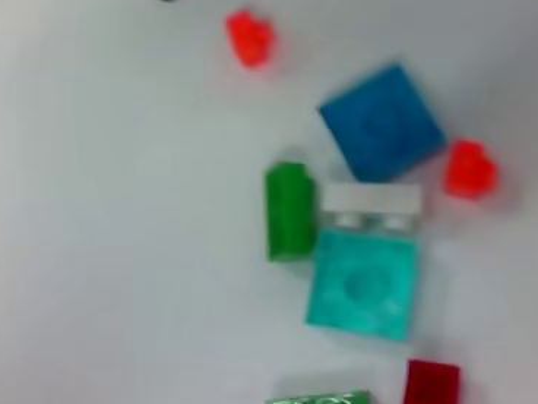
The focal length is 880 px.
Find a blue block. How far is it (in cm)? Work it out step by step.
Location: (383, 122)
Edges: (358, 82), (408, 172)
Size in pixels = sqrt((408 - 358)**2 + (172 - 82)**2) = 103 px
Actual size ~ 3.5 cm
Depth = focal length * actual size / size in pixels = 880 * 3.5 / 103 = 29.9 cm
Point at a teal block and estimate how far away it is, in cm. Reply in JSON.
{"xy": [361, 281], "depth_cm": 28.3}
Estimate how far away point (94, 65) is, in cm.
34.6
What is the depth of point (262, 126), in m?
0.32
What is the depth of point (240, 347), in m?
0.30
